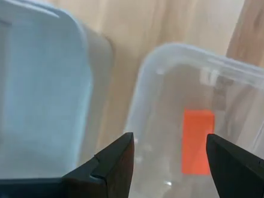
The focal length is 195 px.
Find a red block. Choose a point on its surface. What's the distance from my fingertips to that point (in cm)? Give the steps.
Where the fingertips would meet: pixel (176, 143), depth ~ 11.0 cm
Red block: pixel (197, 142), depth ~ 18.8 cm
Forward = object depth - fingertip depth = 18.8 - 11.0 = 7.8 cm
Right of the fingertips ~ 2.8 cm
Down from the fingertips ~ 1.3 cm
Distance = sqrt(forward**2 + right**2 + down**2) = sqrt(7.8**2 + 2.8**2 + 1.3**2) = 8.4 cm
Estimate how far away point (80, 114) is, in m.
0.233
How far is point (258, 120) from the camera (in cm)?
21.3
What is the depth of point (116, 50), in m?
0.213
